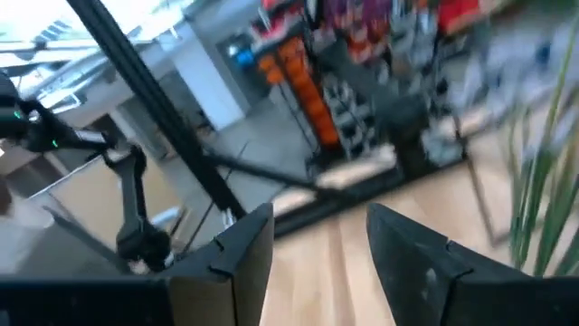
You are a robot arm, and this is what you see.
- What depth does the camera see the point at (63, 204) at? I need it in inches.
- 83.4 inches
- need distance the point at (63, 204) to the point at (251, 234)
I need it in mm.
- 2641 millimeters
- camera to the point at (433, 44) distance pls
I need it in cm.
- 185.8 centimeters
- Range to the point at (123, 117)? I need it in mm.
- 4745 millimeters
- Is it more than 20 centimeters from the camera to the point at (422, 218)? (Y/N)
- Y
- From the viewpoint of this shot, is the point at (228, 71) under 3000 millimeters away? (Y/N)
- N
